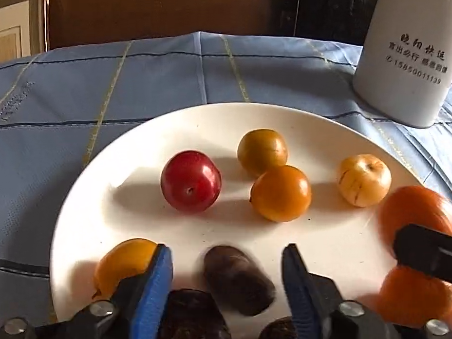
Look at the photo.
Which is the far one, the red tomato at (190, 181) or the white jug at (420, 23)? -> white jug
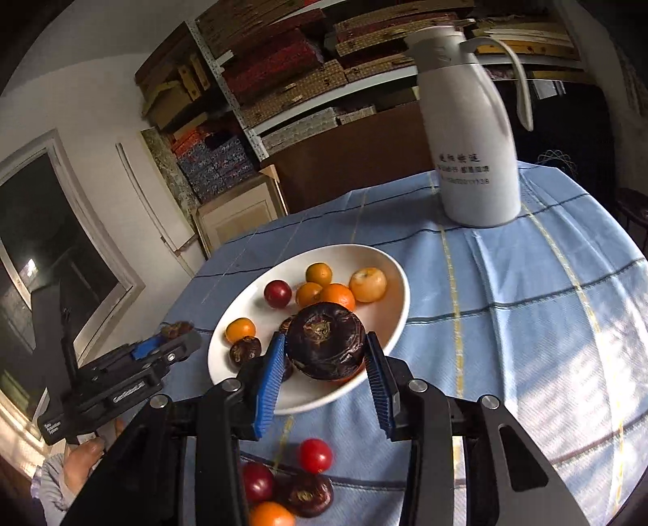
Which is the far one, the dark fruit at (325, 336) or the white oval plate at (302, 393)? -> white oval plate
